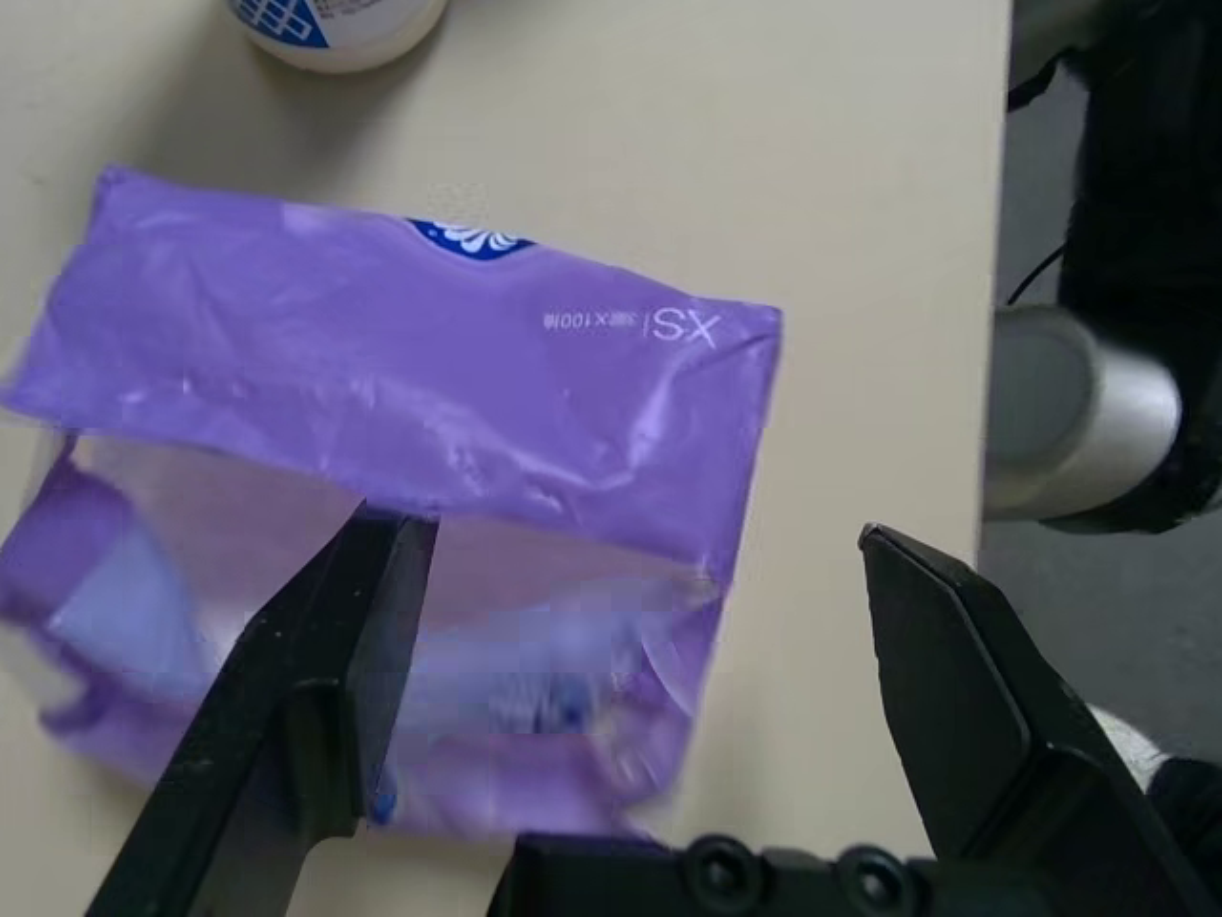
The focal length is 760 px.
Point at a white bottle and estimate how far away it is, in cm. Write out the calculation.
Pixel: (329, 37)
Edge pixels: (249, 36), (424, 36)
Size in the image = 424 − 249 = 175 px
Physical size ≈ 4.3 cm
Depth = focal length × physical size ÷ size in the image = 760 × 4.3 ÷ 175 = 18.7 cm
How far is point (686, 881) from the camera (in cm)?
6.1
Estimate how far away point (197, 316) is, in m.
0.105
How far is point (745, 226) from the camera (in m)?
0.197
